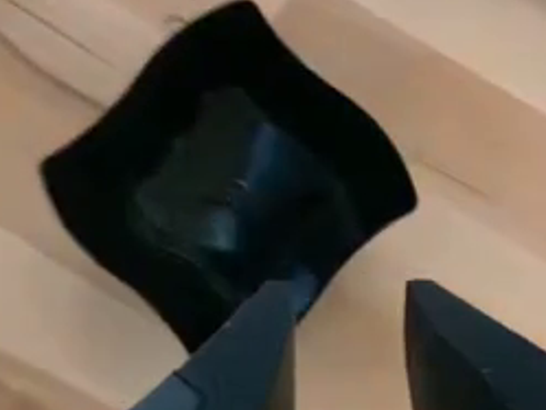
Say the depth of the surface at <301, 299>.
Estimated at 235 millimetres.

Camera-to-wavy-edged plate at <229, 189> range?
The depth is 245 millimetres.

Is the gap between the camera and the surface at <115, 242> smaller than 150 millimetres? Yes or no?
no

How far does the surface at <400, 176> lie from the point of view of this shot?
Maybe 229 millimetres.

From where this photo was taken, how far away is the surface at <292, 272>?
The depth is 240 millimetres.

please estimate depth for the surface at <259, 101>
242 millimetres.

